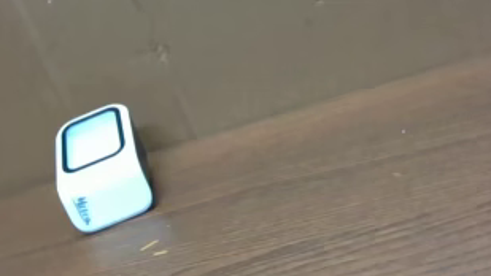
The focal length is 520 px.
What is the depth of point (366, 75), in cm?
61.1
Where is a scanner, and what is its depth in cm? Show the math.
Position in the image: (100, 167)
Endpoints: (56, 185), (143, 154)
Apparent size = sqrt((143 - 56)^2 + (185 - 154)^2) = 92 px
Real size: about 9.5 cm
Distance from the camera = focal length * real size / apparent size = 520 * 9.5 / 92 = 53.7 cm
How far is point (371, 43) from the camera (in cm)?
59.4
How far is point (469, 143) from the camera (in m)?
0.441
